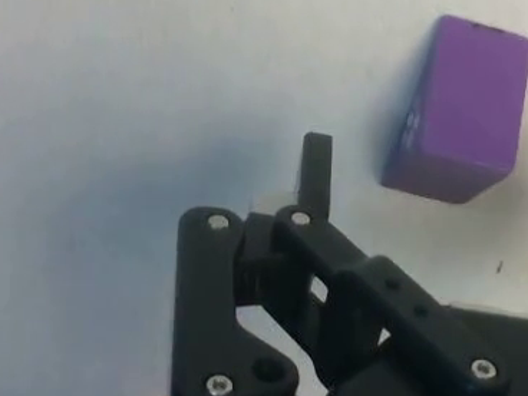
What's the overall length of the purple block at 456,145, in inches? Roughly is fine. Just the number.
2

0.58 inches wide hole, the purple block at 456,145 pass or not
Nope

